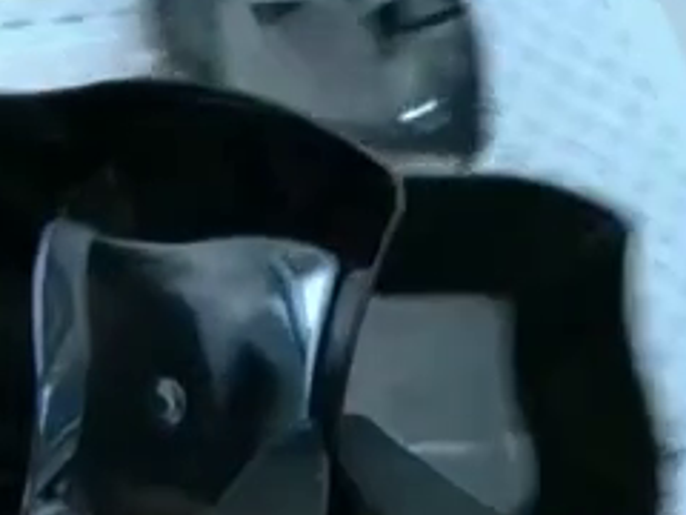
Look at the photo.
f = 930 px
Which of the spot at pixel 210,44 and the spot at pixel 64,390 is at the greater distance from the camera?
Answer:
the spot at pixel 210,44
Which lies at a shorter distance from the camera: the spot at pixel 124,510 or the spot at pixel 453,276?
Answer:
the spot at pixel 124,510
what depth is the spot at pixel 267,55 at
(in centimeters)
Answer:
~23.2 cm
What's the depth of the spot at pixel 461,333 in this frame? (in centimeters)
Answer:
~22.2 cm
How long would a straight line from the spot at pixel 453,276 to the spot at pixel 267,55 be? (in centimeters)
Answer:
~7.1 cm
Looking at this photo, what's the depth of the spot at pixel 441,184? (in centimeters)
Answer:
~21.7 cm
